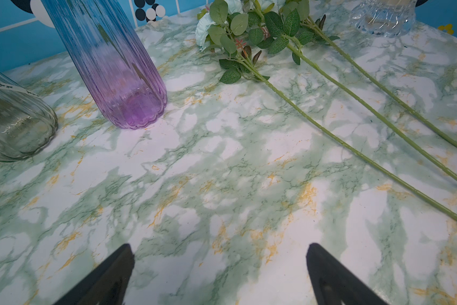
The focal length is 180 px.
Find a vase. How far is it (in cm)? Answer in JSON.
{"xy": [117, 69], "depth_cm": 23.7}
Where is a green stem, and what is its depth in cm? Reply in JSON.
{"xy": [292, 48], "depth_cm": 34.6}
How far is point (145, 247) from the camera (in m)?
0.212
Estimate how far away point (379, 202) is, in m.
0.226
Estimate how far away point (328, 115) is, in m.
0.298
